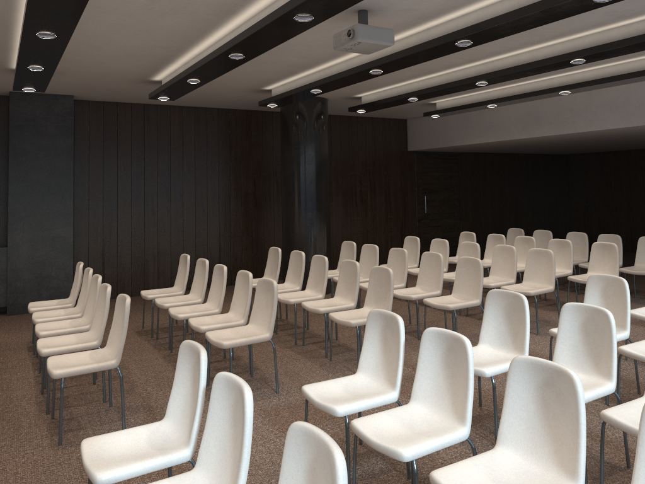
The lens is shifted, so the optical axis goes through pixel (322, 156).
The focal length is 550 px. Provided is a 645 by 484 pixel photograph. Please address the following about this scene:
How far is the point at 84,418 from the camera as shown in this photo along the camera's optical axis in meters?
4.13

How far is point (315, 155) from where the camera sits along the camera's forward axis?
28.8 feet

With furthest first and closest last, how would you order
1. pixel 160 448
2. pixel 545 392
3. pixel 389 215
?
pixel 389 215 → pixel 160 448 → pixel 545 392

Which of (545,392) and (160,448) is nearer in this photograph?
(545,392)

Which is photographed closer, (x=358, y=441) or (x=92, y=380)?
(x=358, y=441)

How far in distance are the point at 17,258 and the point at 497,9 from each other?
7.12 m

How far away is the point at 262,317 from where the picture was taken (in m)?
4.84

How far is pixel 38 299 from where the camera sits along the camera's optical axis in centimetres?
789

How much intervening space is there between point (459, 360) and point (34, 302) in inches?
203

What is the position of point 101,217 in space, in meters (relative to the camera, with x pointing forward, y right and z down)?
(8.75, -3.50, 0.96)

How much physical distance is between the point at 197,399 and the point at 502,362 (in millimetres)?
2151

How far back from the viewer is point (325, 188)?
29.1 ft

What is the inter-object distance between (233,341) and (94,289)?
177 centimetres

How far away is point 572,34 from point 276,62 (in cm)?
317

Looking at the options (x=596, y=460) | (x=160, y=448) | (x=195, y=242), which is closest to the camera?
(x=160, y=448)

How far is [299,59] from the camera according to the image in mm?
6300

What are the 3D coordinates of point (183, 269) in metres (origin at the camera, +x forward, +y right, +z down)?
(6.93, -1.74, 1.41)

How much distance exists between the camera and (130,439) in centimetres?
272

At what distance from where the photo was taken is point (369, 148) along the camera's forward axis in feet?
37.7

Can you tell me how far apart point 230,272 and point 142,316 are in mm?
2426

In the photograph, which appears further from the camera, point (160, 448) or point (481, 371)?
point (481, 371)

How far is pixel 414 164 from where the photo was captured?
12081mm

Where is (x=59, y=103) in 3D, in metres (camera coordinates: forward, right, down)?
(8.18, -3.90, -0.79)
